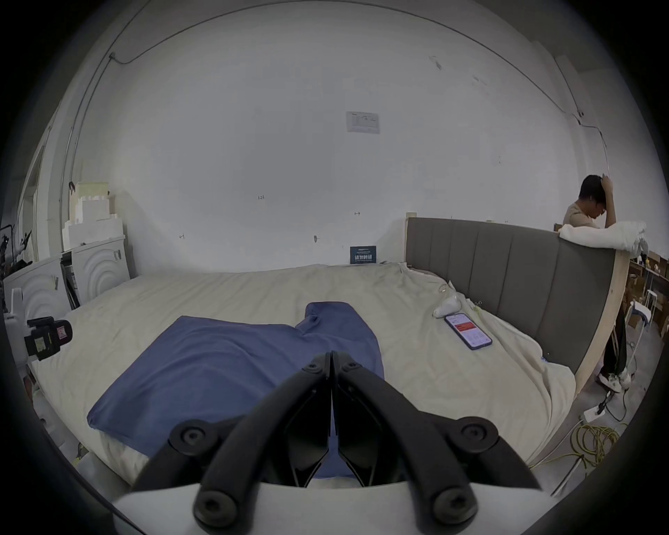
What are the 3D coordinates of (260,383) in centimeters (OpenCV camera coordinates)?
(-14.7, 22.9, 33.3)

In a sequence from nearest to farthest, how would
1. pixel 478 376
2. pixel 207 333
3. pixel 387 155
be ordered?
pixel 478 376
pixel 207 333
pixel 387 155

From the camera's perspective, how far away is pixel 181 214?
111.0 centimetres

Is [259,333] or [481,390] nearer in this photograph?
[481,390]

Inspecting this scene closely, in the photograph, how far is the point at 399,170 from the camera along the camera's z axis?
118.8 centimetres

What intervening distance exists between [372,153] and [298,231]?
705 millimetres

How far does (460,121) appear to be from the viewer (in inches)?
43.25

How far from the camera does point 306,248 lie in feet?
4.140

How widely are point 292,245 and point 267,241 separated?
0.167m

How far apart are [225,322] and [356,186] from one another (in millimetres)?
1062

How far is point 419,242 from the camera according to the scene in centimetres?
102.0

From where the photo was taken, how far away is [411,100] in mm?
1046

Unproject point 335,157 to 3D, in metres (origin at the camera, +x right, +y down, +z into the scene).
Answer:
(0.005, -0.699, 1.135)

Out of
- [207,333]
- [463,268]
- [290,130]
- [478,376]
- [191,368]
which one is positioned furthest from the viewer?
[290,130]

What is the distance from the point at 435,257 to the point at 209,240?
1.382 metres

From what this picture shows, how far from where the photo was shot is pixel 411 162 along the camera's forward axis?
1.179 m

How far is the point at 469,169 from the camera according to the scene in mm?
1214

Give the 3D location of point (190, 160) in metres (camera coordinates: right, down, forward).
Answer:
(-1.023, -0.761, 1.018)

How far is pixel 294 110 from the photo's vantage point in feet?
3.345

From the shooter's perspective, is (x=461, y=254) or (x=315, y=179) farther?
(x=315, y=179)

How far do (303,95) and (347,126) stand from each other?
389 millimetres

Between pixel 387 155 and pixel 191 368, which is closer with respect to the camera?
pixel 191 368

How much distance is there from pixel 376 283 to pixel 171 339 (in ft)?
2.684
